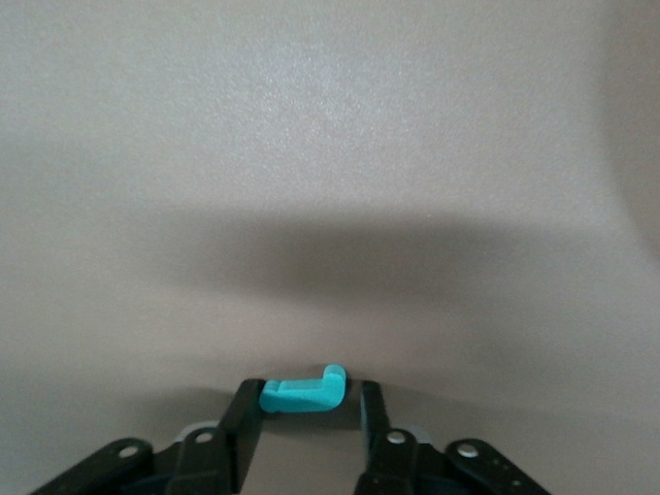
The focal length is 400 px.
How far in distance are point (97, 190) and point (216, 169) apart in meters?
0.05

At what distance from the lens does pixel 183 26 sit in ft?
0.45

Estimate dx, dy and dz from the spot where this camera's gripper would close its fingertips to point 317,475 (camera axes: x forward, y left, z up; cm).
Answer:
(0.1, -0.4, -3.1)

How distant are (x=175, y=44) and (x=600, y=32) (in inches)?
5.70

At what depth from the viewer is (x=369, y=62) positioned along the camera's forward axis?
0.14m

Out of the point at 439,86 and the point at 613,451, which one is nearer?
the point at 439,86

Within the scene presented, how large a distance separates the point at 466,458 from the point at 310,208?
92mm

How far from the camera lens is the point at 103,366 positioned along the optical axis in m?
0.16

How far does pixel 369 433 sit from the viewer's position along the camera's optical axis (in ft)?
0.40

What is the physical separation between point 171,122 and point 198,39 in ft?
0.10

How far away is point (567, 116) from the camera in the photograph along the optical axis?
0.452 feet

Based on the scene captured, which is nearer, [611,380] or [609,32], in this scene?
[609,32]

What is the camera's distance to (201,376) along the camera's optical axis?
15.9 centimetres

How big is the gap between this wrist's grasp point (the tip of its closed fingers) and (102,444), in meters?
0.09

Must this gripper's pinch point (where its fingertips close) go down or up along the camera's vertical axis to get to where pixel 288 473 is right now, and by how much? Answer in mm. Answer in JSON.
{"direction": "down", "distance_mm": 30}

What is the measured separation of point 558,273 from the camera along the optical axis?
14.7 cm

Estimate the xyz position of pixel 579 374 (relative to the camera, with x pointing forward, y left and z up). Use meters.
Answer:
(0.153, -0.095, -0.048)

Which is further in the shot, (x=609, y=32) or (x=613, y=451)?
(x=613, y=451)

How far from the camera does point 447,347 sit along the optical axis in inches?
6.04

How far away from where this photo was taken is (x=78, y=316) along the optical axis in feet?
0.51

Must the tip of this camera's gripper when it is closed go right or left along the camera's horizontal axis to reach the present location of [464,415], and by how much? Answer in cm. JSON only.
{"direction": "right", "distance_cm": 6.3}

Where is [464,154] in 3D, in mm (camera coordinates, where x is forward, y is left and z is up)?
(141, -47, 35)

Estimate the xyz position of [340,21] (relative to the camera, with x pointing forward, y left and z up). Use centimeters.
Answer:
(13.5, -0.3, 7.9)

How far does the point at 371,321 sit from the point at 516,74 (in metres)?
0.10

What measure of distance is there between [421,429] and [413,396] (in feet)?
0.04
